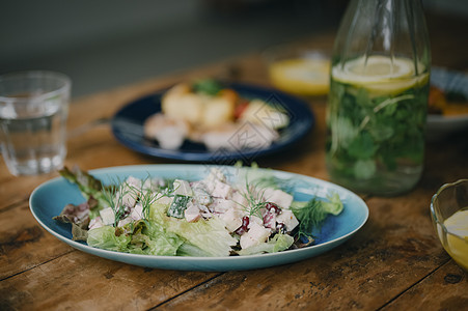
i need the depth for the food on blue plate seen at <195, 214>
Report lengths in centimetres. Looks like 61.3 centimetres.
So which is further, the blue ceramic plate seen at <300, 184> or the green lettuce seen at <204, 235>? The blue ceramic plate is deeper.
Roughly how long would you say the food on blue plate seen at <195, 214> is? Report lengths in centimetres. About 23.4 centimetres.
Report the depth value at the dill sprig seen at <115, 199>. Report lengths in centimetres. It's roughly 65.4 centimetres from the lens.
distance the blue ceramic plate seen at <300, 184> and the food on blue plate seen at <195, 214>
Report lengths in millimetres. 138 millimetres or so.
